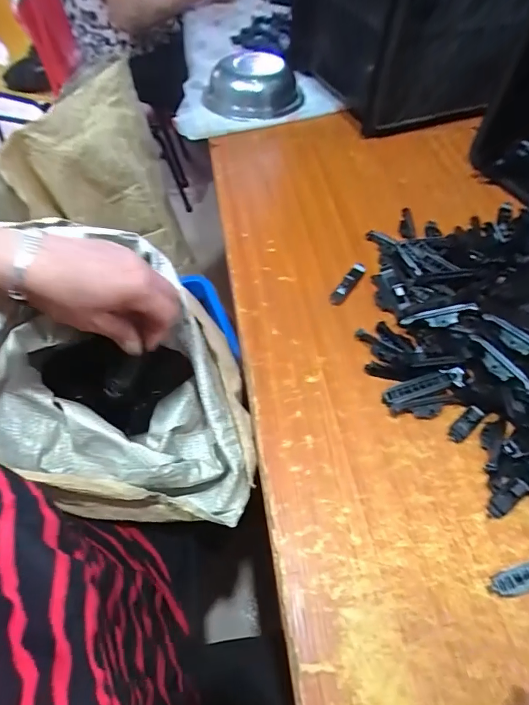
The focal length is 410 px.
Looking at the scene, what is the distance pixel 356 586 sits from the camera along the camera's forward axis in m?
0.356

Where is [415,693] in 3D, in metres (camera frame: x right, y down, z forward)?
(0.115, 0.260, 0.316)

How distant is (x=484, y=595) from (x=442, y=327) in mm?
263

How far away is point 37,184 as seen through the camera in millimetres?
683

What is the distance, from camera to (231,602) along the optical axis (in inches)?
33.74

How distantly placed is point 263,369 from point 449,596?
27.5 cm

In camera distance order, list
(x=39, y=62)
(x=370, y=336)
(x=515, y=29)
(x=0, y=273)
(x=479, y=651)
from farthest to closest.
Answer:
(x=39, y=62), (x=515, y=29), (x=370, y=336), (x=479, y=651), (x=0, y=273)

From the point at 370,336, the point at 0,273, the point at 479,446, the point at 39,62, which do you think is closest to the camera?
the point at 0,273

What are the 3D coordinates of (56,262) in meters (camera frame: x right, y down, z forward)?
(-0.150, -0.065, 0.299)

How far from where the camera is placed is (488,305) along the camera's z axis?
482 millimetres

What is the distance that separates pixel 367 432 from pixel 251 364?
0.489 ft

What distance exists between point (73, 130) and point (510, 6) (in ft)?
2.348

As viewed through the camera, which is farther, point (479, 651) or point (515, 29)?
point (515, 29)

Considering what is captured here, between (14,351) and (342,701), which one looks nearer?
(342,701)

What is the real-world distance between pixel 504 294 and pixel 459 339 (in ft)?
0.244

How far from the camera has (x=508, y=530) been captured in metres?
0.383

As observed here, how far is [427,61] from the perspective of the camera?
627 millimetres

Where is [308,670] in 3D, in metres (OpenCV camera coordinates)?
(0.034, 0.247, 0.322)

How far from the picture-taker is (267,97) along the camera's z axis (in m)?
0.752

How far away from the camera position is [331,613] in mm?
345

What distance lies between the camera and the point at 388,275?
540 millimetres

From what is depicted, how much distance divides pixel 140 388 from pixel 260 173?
0.445 metres

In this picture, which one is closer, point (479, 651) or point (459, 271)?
point (479, 651)
